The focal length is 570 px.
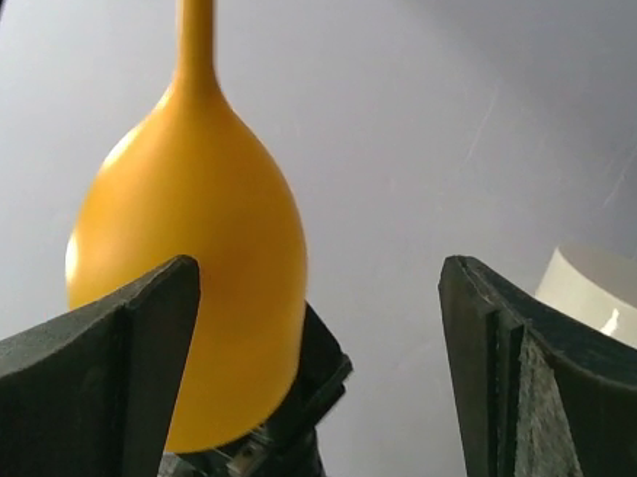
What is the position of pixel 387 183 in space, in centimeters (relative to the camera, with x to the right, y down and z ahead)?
(8.7, -6.9, 71.4)

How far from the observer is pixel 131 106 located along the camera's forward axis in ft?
2.343

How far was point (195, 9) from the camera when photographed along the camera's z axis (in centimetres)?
13.9

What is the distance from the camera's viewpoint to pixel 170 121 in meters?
0.158

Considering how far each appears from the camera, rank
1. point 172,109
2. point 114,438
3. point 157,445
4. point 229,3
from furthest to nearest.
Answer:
point 229,3
point 172,109
point 157,445
point 114,438

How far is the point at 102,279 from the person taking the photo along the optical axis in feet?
0.542

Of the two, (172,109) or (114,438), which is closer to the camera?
(114,438)

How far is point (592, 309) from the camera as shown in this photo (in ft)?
1.598

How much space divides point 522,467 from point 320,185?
63.9 centimetres

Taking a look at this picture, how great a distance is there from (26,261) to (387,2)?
1.825ft

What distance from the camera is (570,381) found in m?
0.069

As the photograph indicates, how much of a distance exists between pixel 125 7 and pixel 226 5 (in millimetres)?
124

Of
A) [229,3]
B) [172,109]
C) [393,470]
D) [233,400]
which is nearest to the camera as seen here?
[172,109]

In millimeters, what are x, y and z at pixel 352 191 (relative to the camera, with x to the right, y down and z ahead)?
(43, -60, 717)

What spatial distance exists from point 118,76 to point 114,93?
0.022m

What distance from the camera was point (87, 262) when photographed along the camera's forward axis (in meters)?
0.168

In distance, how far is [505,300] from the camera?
0.348 ft

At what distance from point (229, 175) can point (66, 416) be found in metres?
0.095

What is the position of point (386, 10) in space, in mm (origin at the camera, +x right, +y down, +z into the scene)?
(84, -283, 692)

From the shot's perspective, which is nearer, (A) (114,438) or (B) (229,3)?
(A) (114,438)

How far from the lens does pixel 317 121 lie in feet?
2.325

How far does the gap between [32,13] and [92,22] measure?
7.4cm

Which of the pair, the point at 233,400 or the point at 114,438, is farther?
the point at 233,400
